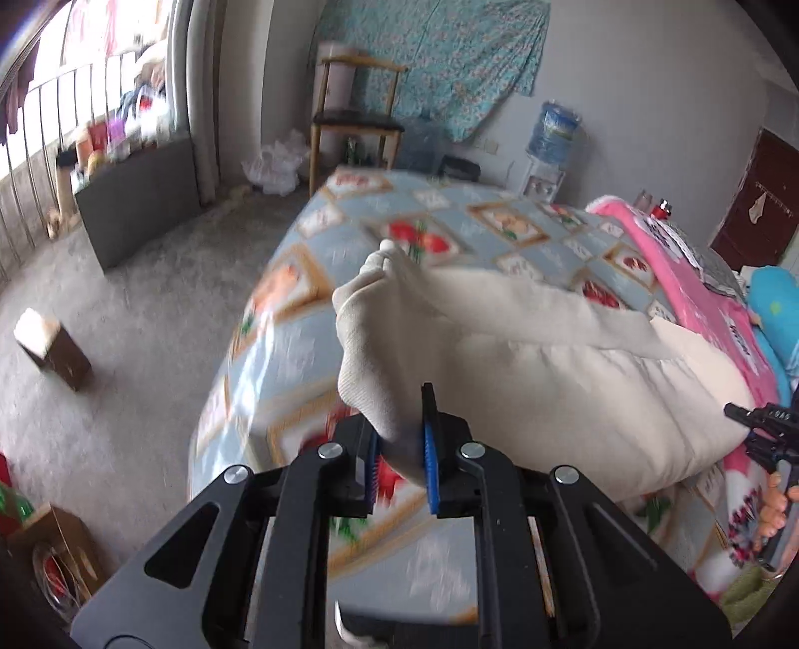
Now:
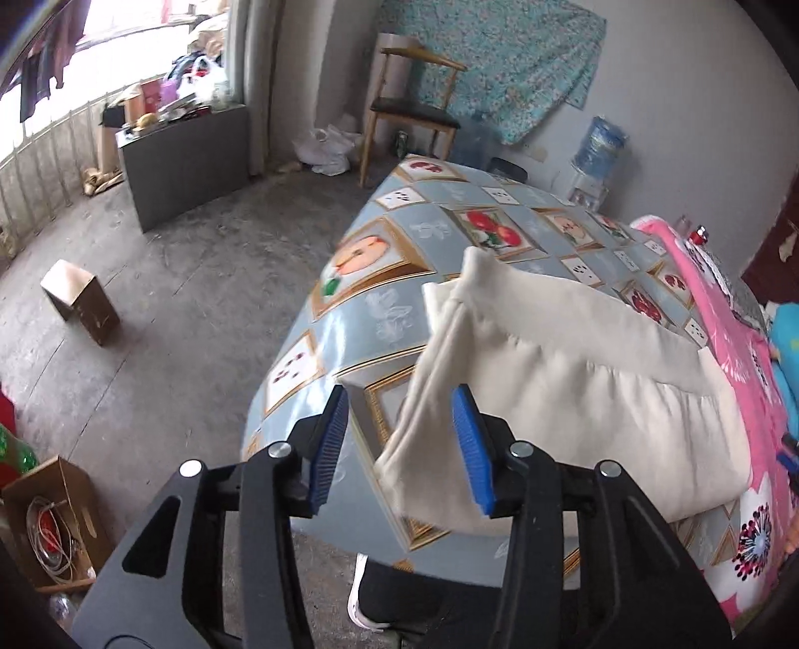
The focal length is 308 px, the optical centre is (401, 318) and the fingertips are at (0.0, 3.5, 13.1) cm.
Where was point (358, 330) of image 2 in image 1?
[262, 372]
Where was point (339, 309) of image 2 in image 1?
[250, 350]
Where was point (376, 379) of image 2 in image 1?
[277, 419]
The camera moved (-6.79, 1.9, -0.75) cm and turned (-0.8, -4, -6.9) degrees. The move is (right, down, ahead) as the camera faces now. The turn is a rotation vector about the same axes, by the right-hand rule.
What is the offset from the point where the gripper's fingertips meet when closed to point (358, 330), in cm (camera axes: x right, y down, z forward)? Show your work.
Match in image 1: (262, 372)
Lens distortion: too large to triangulate
Depth by eye ≈ 25.1 cm
Right of the camera = (x - centre x) * depth / focal length = (358 - 401) * 25.1 / 308 = -3.5 cm
Down from the camera = (y - centre y) * depth / focal length = (330 - 318) * 25.1 / 308 = 1.0 cm
Offset = (right, down, depth) - fingertips = (-3.5, 1.0, 25.1) - (0.0, 3.5, 13.1) = (-3.5, -2.5, 12.0) cm
Between the fingers? no
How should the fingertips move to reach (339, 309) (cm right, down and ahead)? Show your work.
Match in image 1: (250, 350)
Lens distortion: too large to triangulate
Depth by eye ≈ 27.4 cm
Right of the camera = (x - centre x) * depth / focal length = (339 - 401) * 27.4 / 308 = -5.5 cm
Down from the camera = (y - centre y) * depth / focal length = (309 - 318) * 27.4 / 308 = -0.8 cm
Offset = (right, down, depth) - fingertips = (-5.5, -0.8, 27.4) - (0.0, 3.5, 13.1) = (-5.5, -4.3, 14.3) cm
Between the fingers? no
